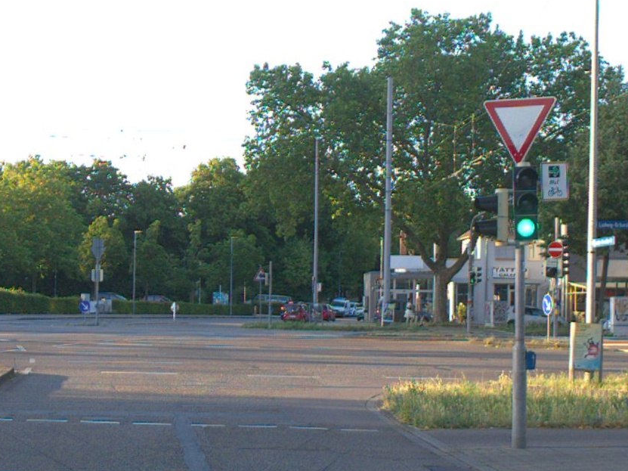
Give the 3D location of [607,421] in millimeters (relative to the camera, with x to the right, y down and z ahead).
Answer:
(3965, 2407, 16877)

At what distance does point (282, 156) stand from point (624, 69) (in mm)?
18089

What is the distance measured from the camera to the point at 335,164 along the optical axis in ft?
225

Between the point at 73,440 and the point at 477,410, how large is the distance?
6438 mm

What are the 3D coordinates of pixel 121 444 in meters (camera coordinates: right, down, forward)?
(-2.16, 2.23, 13.49)

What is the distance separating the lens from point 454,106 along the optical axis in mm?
67192

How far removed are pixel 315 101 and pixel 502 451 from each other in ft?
177

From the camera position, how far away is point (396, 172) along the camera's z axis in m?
76.3

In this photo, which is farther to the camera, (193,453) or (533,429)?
(533,429)

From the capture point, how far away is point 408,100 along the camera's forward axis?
212 feet

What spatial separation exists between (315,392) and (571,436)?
267 inches

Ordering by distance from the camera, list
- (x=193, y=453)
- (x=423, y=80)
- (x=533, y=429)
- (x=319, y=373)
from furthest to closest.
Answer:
(x=423, y=80) → (x=319, y=373) → (x=533, y=429) → (x=193, y=453)

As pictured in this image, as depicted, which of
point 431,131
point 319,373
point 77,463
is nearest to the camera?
point 77,463

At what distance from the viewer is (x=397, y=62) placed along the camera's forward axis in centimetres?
6473

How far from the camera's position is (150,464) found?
11.8 meters

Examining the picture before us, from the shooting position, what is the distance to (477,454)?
13.8 m

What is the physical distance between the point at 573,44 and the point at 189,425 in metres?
58.2

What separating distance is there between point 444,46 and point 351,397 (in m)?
49.1

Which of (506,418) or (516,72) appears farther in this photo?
(516,72)

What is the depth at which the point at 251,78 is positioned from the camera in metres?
70.1

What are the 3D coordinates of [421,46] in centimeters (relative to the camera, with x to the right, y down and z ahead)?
(549, -926, 6445)

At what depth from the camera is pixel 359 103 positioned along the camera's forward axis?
6573 centimetres

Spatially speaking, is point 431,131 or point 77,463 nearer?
point 77,463
